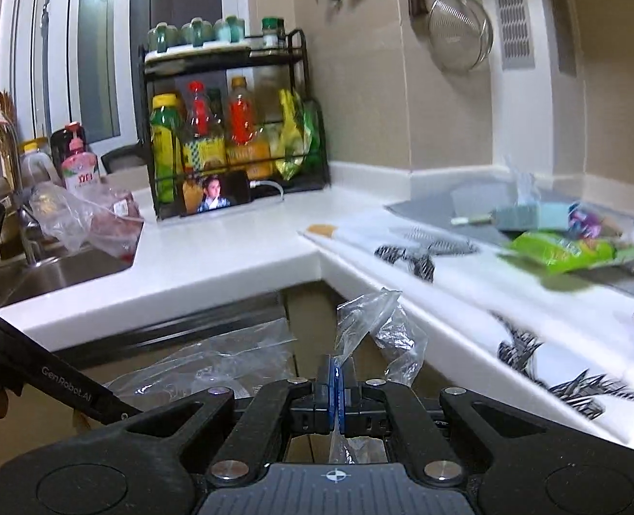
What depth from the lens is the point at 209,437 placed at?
70 mm

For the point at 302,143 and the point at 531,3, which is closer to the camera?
the point at 531,3

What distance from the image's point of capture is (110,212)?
2.274 feet

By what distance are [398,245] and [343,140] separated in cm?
50.4

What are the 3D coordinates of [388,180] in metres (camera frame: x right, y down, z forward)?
(0.131, -0.145, 0.657)

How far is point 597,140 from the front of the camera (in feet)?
1.80

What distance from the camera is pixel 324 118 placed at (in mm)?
842

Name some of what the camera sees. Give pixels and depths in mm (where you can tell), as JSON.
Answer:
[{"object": "black wire rack", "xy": [235, 125]}, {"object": "steel sink", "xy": [56, 271], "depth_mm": 654}, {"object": "counter", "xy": [224, 265], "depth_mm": 427}, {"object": "phone", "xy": [215, 193], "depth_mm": 762}]

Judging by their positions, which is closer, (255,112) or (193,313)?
(193,313)

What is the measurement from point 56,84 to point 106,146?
0.28 metres

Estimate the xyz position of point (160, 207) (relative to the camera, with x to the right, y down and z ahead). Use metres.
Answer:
(-0.342, -0.112, 0.740)

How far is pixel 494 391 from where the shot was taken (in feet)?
0.64

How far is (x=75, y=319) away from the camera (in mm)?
342

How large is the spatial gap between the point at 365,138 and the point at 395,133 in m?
0.10

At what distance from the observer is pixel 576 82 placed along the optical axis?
522 millimetres

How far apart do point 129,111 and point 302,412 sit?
3.485 ft

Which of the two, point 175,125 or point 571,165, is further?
point 175,125

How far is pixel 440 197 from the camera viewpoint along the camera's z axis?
1.934 ft
